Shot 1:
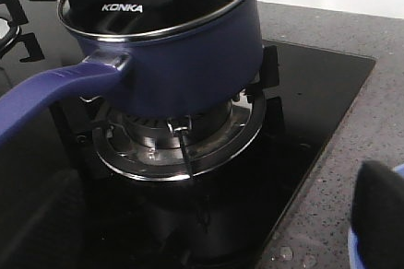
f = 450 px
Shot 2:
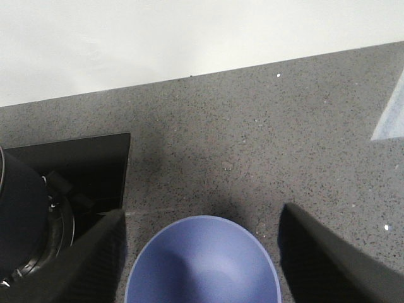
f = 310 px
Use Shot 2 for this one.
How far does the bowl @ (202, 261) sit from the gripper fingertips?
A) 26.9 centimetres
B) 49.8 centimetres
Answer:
A
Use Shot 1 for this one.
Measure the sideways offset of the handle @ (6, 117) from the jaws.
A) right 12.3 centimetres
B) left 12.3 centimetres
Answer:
B
